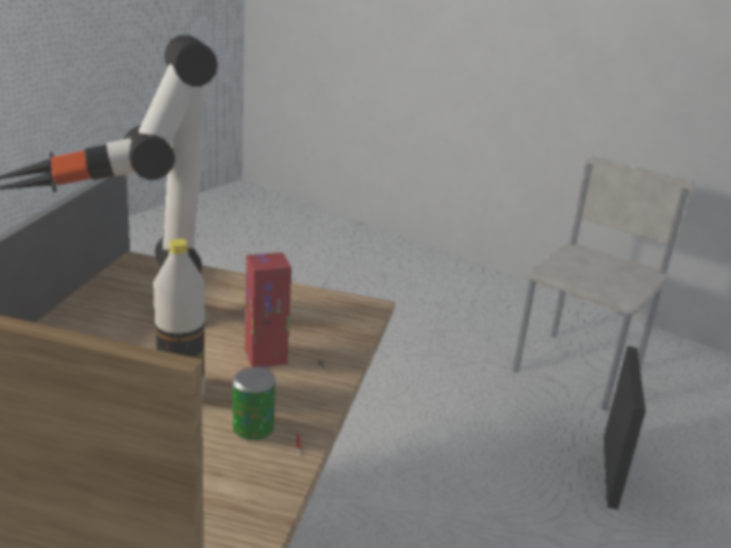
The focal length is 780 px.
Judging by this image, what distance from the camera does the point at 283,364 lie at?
157.8cm

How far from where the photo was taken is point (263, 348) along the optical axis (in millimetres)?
1544

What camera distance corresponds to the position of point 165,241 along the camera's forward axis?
1.61 m

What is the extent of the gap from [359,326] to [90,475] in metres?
1.04

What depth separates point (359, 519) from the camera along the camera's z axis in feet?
8.04

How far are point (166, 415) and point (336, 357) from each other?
0.95 metres

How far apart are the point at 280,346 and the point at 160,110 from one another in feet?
1.69

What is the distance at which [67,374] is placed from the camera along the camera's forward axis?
689mm

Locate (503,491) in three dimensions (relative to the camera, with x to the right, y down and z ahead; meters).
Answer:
(0.455, 0.719, 2.624)

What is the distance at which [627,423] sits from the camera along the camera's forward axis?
2.48 meters

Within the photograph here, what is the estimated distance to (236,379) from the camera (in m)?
1.33

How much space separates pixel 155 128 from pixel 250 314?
1.316 ft

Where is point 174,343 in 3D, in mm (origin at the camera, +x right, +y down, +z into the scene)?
(-340, 125, 1374)

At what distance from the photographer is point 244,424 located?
1343 mm

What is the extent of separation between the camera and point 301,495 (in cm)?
125.4

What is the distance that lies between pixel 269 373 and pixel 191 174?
1.501 feet

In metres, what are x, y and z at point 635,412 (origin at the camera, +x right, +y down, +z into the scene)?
(0.821, 0.420, 2.421)
